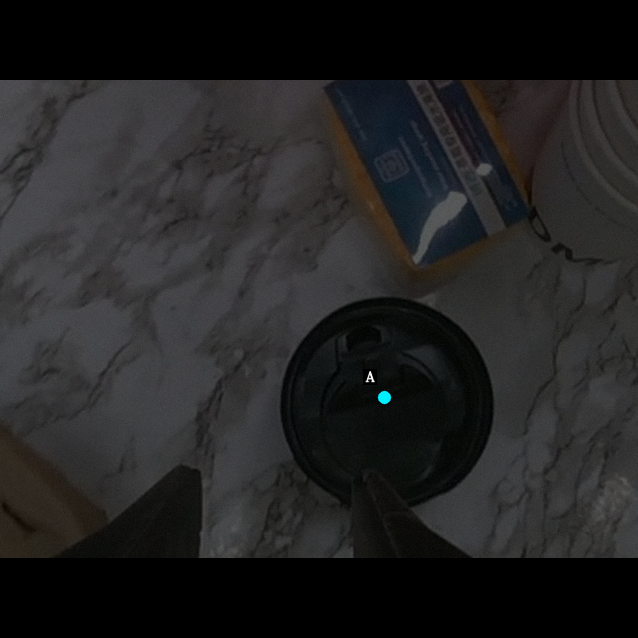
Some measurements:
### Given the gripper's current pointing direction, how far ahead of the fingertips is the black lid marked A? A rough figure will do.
Approx. 13cm

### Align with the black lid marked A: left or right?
Right

